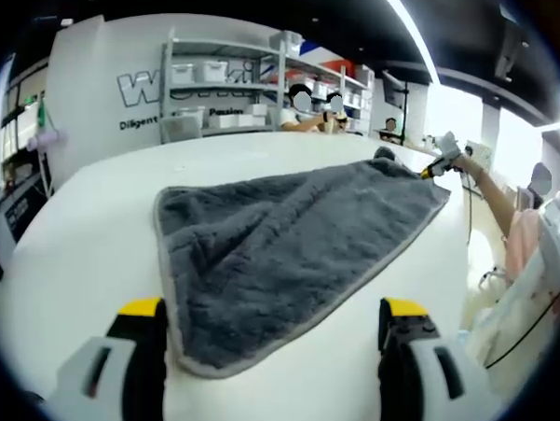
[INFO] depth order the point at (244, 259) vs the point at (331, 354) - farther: the point at (244, 259)
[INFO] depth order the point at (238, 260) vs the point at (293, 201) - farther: the point at (293, 201)
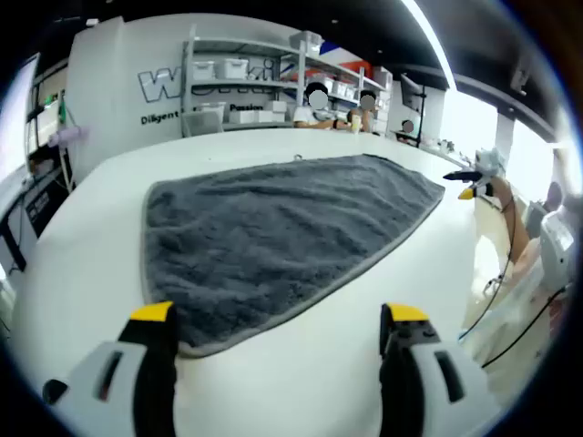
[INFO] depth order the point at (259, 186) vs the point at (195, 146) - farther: the point at (195, 146)
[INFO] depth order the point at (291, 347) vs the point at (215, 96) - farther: the point at (215, 96)
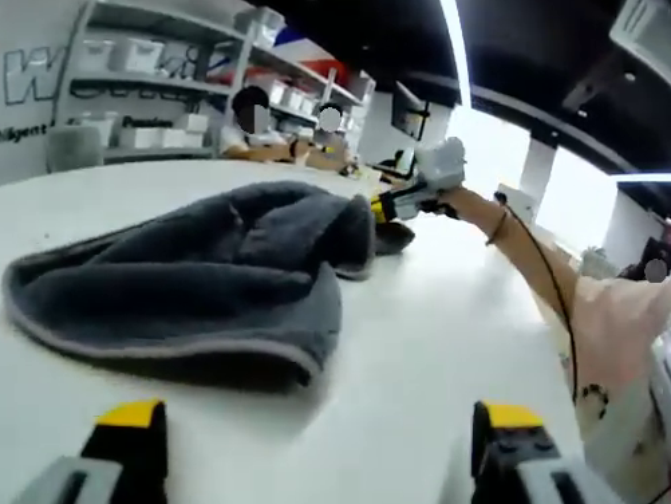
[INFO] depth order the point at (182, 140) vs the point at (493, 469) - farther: the point at (182, 140)
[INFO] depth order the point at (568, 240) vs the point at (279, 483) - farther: the point at (568, 240)
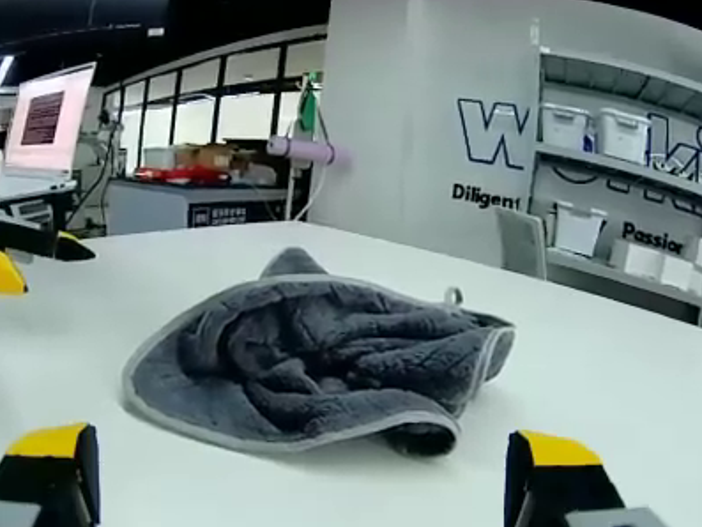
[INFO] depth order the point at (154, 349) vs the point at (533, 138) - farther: the point at (533, 138)
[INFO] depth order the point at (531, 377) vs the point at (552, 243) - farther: the point at (552, 243)
